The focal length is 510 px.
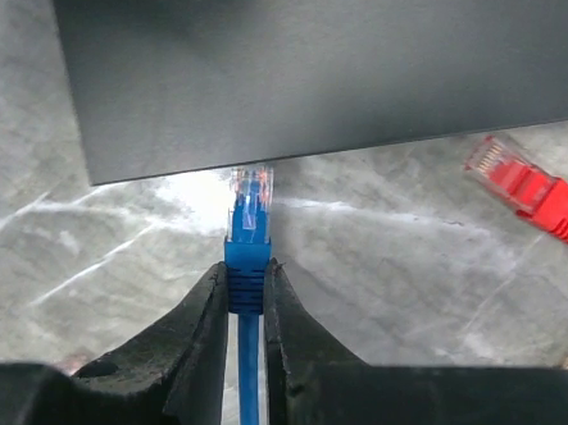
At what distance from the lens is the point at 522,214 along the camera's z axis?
144mm

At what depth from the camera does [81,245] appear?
170 mm

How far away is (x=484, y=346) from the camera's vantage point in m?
0.159

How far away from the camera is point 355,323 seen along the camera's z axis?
0.163 metres

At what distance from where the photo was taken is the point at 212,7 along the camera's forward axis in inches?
4.82

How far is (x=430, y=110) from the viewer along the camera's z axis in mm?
122

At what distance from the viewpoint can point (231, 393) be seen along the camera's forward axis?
175 millimetres

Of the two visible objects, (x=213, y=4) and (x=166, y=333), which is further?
(x=213, y=4)

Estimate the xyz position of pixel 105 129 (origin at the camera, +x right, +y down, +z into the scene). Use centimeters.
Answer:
(-4.8, -2.2, 13.3)

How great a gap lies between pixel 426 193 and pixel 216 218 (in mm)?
65

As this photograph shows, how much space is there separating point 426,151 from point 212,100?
0.064 meters

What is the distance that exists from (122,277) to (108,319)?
0.057ft

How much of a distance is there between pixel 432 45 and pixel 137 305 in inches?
4.84

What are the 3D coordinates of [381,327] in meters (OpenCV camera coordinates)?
(0.031, 0.037, 0.162)

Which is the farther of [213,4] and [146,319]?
[146,319]

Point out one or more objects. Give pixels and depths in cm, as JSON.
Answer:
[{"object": "red plug", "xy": [536, 197], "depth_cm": 13.8}, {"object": "blue plug", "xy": [251, 210], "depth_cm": 14.2}, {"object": "switch", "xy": [357, 24], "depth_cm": 12.0}]

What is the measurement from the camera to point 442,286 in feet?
0.515

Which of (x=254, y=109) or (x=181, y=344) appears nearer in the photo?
(x=181, y=344)
